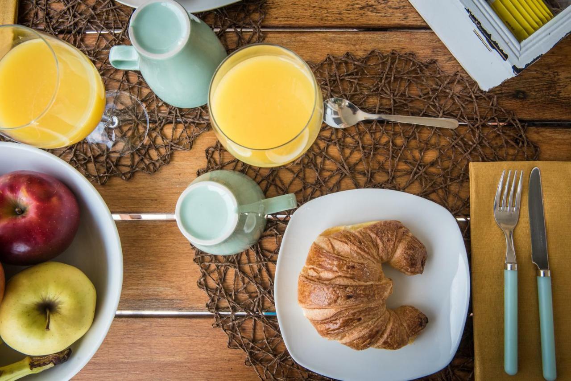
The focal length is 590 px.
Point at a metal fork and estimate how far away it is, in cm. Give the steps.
Pixel: (511, 264)
Opposite edges: (507, 172), (511, 374)
Size in pixels = √((511 - 507)² + (374 - 172)²) = 202 px
Actual size ≈ 18.8 cm
Distance = focal length × actual size / size in pixels = 590 × 18.8 / 202 = 54.9 cm
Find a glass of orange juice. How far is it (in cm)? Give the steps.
Pixel: (265, 105)
Opposite edges: (248, 46), (283, 164)
Size in pixels = √((283 - 248)² + (164 - 46)²) = 123 px
Actual size ≈ 10.4 cm
Distance = focal length × actual size / size in pixels = 590 × 10.4 / 123 = 49.9 cm
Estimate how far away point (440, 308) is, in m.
0.554
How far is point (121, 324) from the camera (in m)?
0.596
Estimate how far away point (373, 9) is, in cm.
59.9
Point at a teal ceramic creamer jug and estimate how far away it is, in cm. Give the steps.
Pixel: (226, 211)
Opposite edges: (177, 218), (295, 202)
Size in pixels = √((295 - 177)² + (218 - 202)²) = 119 px
Actual size ≈ 10.9 cm
Distance = focal length × actual size / size in pixels = 590 × 10.9 / 119 = 54.0 cm
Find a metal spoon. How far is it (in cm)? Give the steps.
Pixel: (355, 115)
Opposite edges: (324, 112), (457, 124)
Size in pixels = √((457 - 324)² + (124 - 112)²) = 134 px
Actual size ≈ 13.2 cm
Distance = focal length × actual size / size in pixels = 590 × 13.2 / 134 = 58.1 cm
